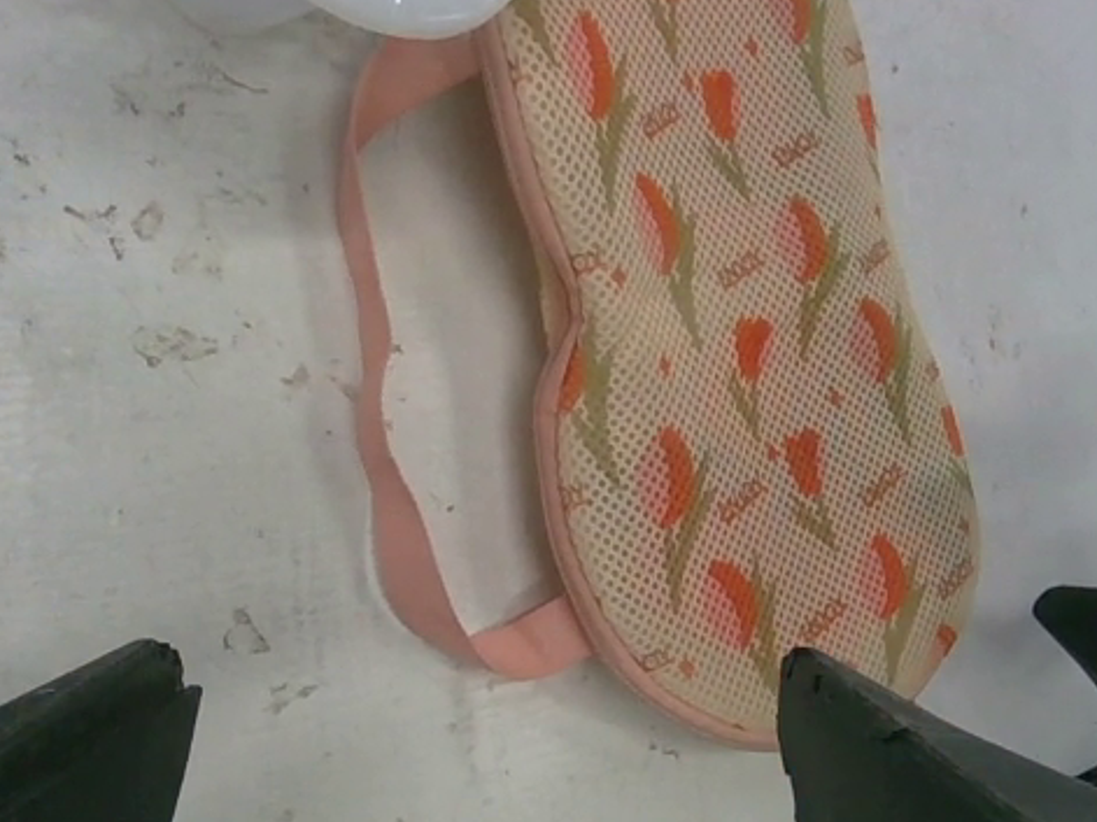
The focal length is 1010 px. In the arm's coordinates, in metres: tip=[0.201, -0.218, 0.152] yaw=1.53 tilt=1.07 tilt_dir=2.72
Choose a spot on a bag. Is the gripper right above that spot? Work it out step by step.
Bag: at (753, 469)
Spot straight below the gripper: (191, 642)
Offset right in the image ~ 0.167 m
Offset up in the image ~ 0.056 m
Image right, in the arm's axes = (cos(yaw), sin(yaw)) = (cos(1.53), sin(1.53)) = (0.041, 0.999)
Image up, in the arm's axes = (-sin(yaw), cos(yaw)) = (-0.999, 0.041)
Move = offset right * image right + offset up * image up = 0.167 * (0.041, 0.999) + 0.056 * (-0.999, 0.041) = (-0.049, 0.169) m
Target = tip + move = (0.201, -0.218) + (-0.049, 0.169) = (0.152, -0.049) m
Length of the move = sqrt((-0.049)**2 + 0.169**2) = 0.176 m
Lined up (within 0.02 m)? 0.176 >= 0.02, so no
